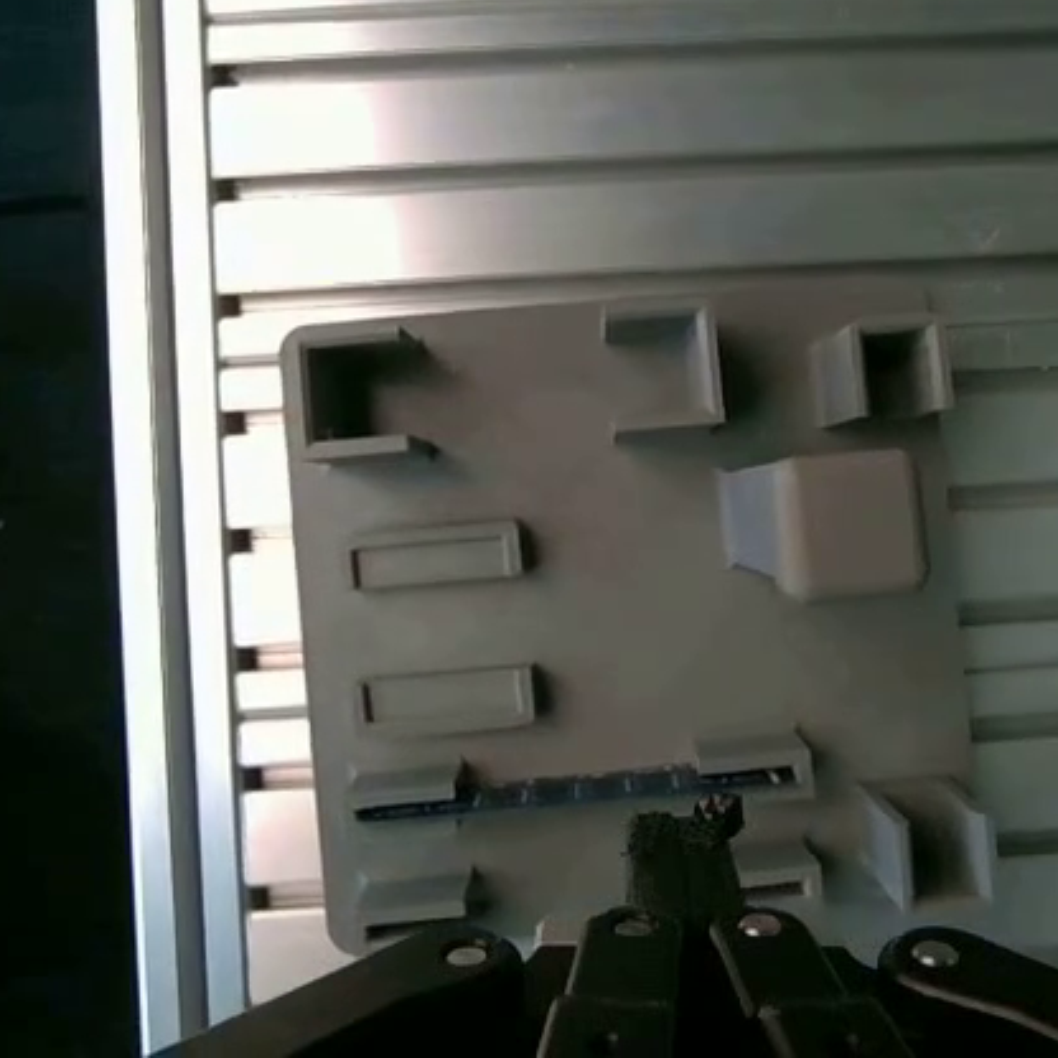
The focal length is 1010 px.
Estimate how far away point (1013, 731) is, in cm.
34.4
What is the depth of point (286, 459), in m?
0.339
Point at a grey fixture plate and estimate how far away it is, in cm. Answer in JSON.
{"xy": [581, 644], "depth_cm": 33.3}
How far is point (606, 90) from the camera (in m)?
0.346
